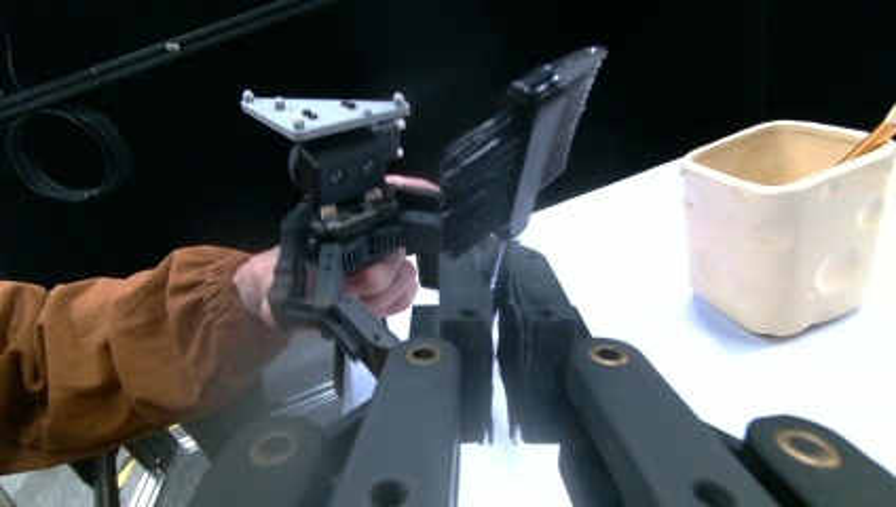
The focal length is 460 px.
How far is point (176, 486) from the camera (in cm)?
120.4
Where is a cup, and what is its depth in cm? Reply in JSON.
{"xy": [782, 205], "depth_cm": 23.7}
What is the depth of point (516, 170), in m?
0.077
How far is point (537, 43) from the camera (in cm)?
79.3
